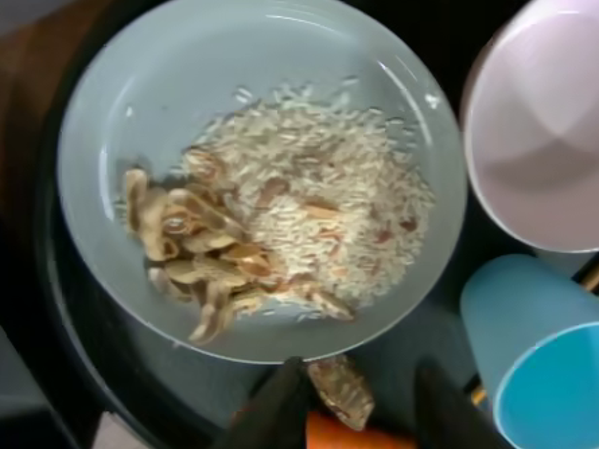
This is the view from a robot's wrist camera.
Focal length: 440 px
The cup near 571,363 lies to the gripper's right.
The horizontal offset in the image from the tool tip to the round black tray near 177,390 is 0.115 metres left.
The in-plane displacement between the gripper axis and the orange carrot near 338,445 amounts to 0.016 metres left and 0.172 metres down.
In the eye-in-hand camera, the up/down gap between the gripper's aim and the round black tray near 177,390 is 0.138 metres down.
In the pointing direction, the distance still to close between the jaws and the cup near 571,363 is 0.105 metres.
Counting only the direction the gripper points, the round black tray near 177,390 is ahead of the jaw tips by 0.125 metres.
